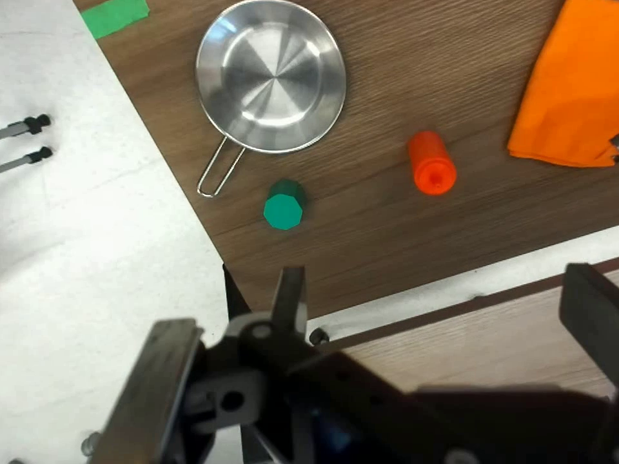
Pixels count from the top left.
How much farther from the camera is the spot at pixel [70, 367] than the bottle @ [431, 164]? Tell me briefly.
120.9cm.
How much farther from the camera is the spot at pixel [26, 107] than the spot at pixel [524, 315]? Tell me briefly.
76.8cm.
How much farther from the camera is the spot at pixel [77, 92] than the spot at pixel [560, 48]? Tell me briefly.
78.9cm.
Could you estimate how far the spot at pixel [409, 248] is from the camera? Tell me briefly.
Approximately 52.6cm.
